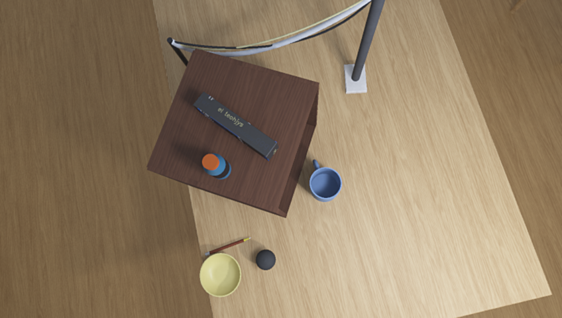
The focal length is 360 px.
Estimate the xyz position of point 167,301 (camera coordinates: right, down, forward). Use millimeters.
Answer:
(-564, 709, 1786)

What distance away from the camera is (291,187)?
106.1cm

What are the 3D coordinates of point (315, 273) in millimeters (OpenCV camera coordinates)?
(97, 326, 1019)

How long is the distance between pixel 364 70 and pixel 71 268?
68.85 inches

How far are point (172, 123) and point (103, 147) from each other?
138.2cm

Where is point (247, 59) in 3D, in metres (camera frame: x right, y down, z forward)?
(-0.108, -0.323, 1.165)

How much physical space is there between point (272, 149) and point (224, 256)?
448 millimetres

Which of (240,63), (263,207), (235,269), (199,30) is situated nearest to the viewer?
(263,207)

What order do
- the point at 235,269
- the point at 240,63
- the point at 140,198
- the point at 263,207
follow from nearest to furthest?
the point at 263,207 → the point at 240,63 → the point at 235,269 → the point at 140,198

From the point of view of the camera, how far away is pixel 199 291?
70.23 inches

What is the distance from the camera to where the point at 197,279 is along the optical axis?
5.891ft

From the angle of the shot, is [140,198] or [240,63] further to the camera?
[140,198]

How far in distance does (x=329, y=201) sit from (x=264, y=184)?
340 millimetres

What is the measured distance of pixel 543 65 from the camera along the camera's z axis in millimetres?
1871

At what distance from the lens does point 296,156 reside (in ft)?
3.539

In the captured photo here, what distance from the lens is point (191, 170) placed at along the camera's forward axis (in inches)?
30.64

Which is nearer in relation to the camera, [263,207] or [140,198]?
[263,207]

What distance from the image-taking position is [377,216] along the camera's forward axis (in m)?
1.036

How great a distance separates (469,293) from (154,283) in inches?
56.70

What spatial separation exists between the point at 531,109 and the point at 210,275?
5.840ft

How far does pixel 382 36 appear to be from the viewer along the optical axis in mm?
1144

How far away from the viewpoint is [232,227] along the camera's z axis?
106.3 cm

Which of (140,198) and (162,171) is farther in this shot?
(140,198)
